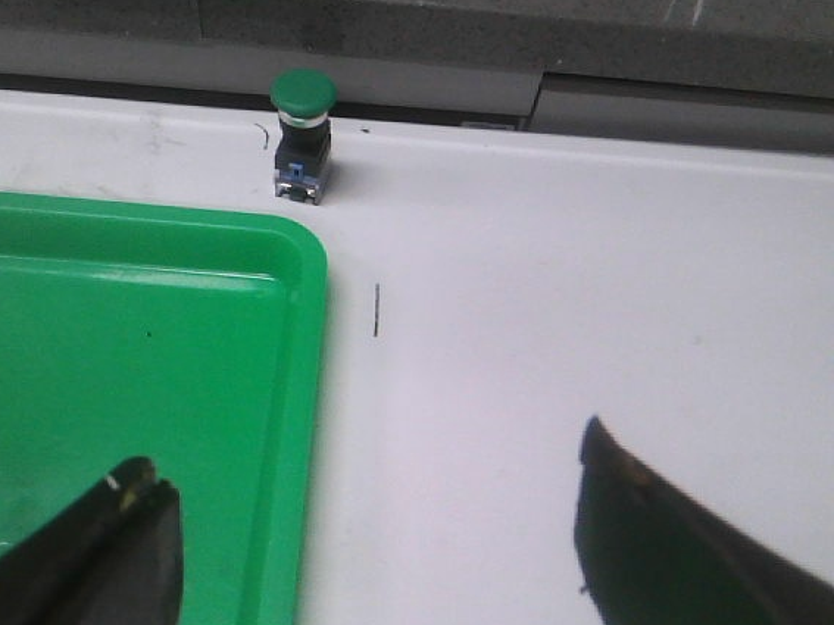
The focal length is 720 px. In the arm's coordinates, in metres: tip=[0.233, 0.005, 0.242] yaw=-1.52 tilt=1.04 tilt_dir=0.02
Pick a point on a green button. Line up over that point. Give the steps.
Green button: at (302, 134)
Where the gripper would land: below the image
Error right in the image ~ -0.031 m
Error up in the image ~ 0.297 m
Image right, in the arm's axes = (cos(yaw), sin(yaw)) = (cos(-1.52), sin(-1.52)) = (0.051, -0.999)
Image up, in the arm's axes = (-sin(yaw), cos(yaw)) = (0.999, 0.051)
Move = error right * image right + error up * image up = -0.031 * (0.051, -0.999) + 0.297 * (0.999, 0.051) = (0.295, 0.046) m
Goal = tip + move = (0.233, 0.005) + (0.295, 0.046) = (0.528, 0.051) m
Distance to move = sqrt(0.295**2 + 0.046**2) = 0.299 m
Lined up before moving (within 0.02 m)? 0.299 >= 0.02, so no
